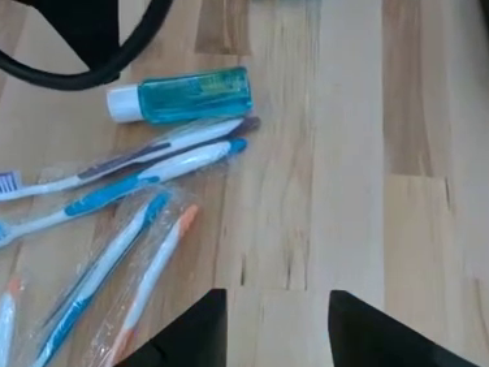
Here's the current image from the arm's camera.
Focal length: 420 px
the bottle at (193, 94) left or right of hand: left
the bottle at (193, 94) depth value: 26.7 cm
the bottle at (193, 94) vertical displacement from gripper boresight, wrist camera: 4.5 cm up
